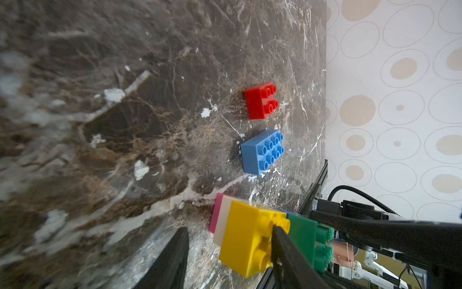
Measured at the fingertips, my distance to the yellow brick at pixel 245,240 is 1.5 cm.
